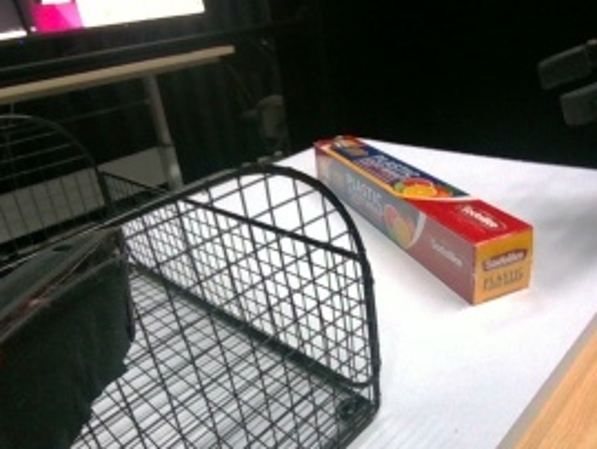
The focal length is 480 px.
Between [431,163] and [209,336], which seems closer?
[209,336]

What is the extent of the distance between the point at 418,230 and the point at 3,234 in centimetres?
172.9

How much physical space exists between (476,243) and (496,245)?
17 millimetres

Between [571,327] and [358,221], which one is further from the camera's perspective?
[358,221]

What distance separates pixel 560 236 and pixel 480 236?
140 millimetres

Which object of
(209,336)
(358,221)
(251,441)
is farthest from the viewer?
(358,221)

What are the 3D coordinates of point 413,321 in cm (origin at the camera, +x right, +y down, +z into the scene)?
(8.5, 7.1, 34.9)

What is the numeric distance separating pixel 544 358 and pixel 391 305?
4.52 inches

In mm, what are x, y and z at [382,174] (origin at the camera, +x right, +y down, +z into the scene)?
(86, -50, 483)

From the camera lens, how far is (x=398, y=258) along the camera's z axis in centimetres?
43.2

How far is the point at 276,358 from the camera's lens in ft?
1.09

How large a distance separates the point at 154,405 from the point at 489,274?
247 millimetres

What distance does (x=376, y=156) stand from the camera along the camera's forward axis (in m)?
0.54

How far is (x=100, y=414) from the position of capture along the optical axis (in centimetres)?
30.4

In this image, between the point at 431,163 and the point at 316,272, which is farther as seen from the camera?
the point at 431,163

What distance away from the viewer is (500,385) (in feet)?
0.92

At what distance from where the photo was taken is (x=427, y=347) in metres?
0.32

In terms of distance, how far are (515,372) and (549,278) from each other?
11.6 cm

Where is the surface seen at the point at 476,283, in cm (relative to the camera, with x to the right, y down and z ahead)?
(13.0, 4.3, 34.5)

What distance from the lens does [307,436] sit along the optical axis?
261 mm

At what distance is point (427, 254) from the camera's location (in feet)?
1.32

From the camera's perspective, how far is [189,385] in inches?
12.49

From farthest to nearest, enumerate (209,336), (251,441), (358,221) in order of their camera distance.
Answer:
1. (358,221)
2. (209,336)
3. (251,441)
